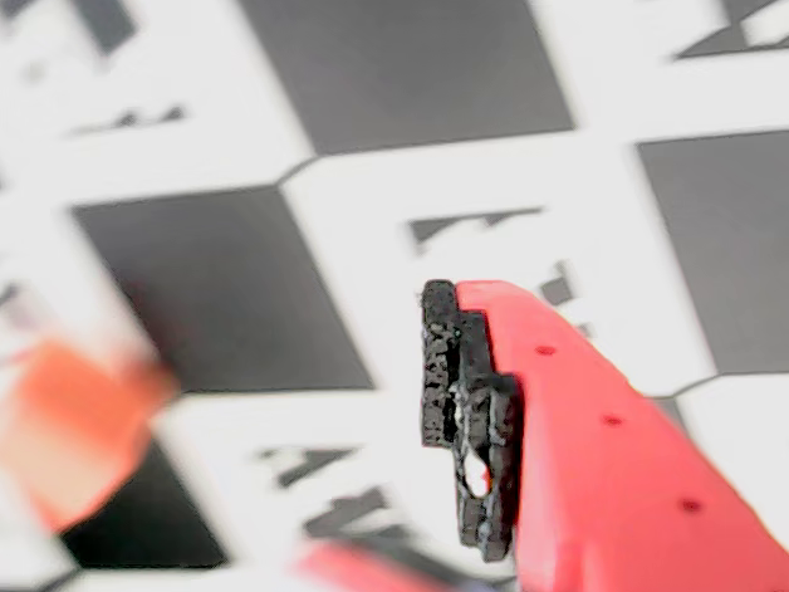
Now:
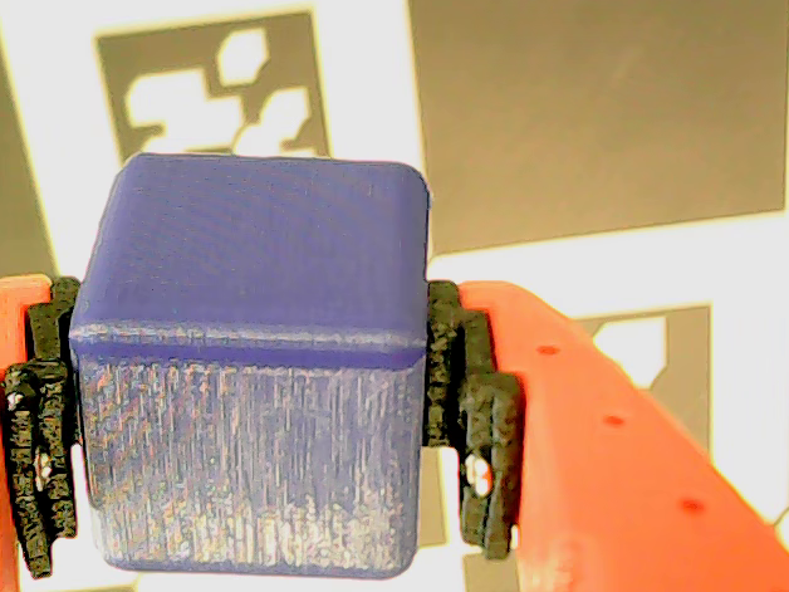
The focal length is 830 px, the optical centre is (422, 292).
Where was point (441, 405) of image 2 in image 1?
moved
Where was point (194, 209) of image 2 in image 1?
out of view
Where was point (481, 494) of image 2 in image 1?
moved
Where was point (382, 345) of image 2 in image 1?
out of view
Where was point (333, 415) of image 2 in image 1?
out of view
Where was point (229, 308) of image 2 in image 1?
out of view
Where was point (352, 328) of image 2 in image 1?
out of view
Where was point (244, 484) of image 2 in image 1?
out of view
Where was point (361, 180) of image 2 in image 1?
out of view
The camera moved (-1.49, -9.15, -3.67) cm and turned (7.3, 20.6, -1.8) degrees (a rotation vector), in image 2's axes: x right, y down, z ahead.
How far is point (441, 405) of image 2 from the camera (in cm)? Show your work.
Match in image 1: it moved, so can't triangulate
Estimated depth ~ 12.0 cm
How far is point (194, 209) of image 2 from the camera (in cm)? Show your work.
Match in image 1: out of view, so can't triangulate
Estimated depth ~ 11.8 cm
